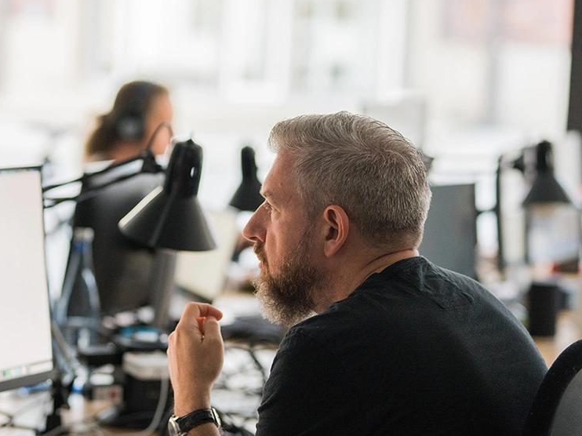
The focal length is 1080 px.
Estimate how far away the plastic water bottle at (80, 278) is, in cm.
296.5
